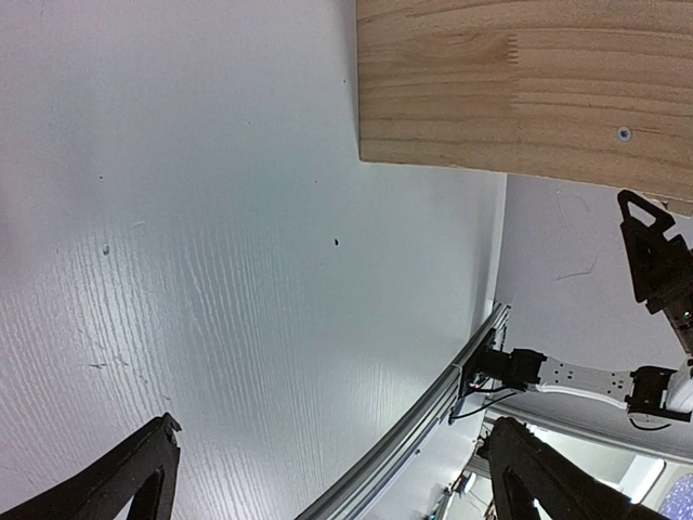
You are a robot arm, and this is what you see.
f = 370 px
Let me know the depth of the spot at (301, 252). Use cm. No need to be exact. 27 cm
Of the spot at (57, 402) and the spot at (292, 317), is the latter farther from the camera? Yes
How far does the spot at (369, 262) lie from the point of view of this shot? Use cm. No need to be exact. 35 cm
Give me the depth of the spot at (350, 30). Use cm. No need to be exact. 27 cm
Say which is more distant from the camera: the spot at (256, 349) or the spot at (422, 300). The spot at (422, 300)
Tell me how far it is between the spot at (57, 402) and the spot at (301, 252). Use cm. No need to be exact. 19 cm
